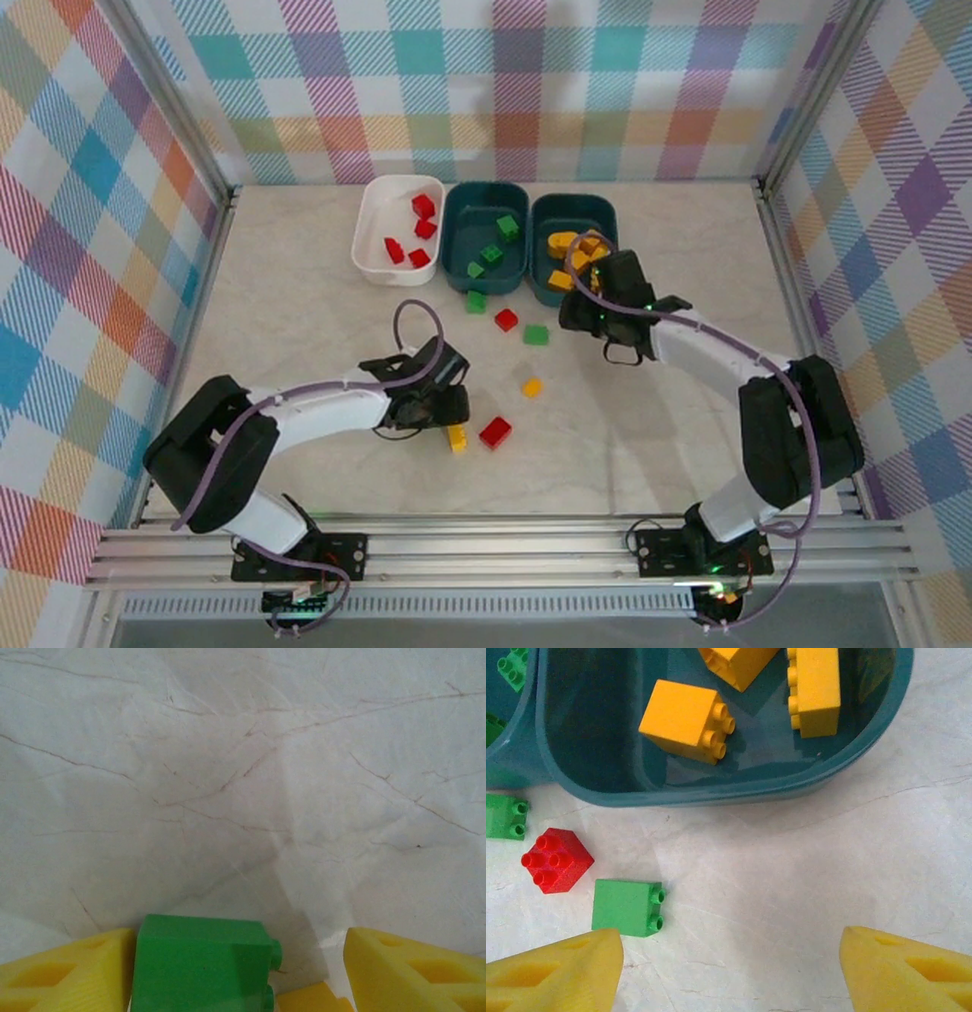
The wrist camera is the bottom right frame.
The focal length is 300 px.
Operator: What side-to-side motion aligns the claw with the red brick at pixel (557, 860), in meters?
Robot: 0.110 meters to the left.
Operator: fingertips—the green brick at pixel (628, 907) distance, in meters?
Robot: 0.102 meters.
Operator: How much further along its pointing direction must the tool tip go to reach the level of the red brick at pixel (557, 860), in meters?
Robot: 0.094 meters.
